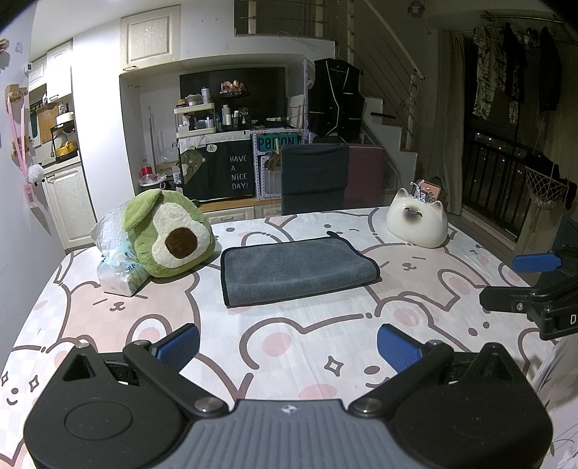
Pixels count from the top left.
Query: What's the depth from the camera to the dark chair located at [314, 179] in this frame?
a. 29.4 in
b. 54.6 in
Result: b
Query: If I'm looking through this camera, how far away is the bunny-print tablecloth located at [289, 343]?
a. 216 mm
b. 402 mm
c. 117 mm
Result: b
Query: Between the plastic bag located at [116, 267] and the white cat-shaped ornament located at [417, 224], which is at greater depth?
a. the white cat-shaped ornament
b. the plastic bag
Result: a
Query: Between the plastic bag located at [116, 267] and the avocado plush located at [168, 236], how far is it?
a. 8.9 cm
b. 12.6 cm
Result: b
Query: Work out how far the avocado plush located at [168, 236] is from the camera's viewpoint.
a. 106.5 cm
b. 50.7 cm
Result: b
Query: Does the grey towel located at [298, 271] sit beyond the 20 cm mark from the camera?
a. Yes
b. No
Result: a
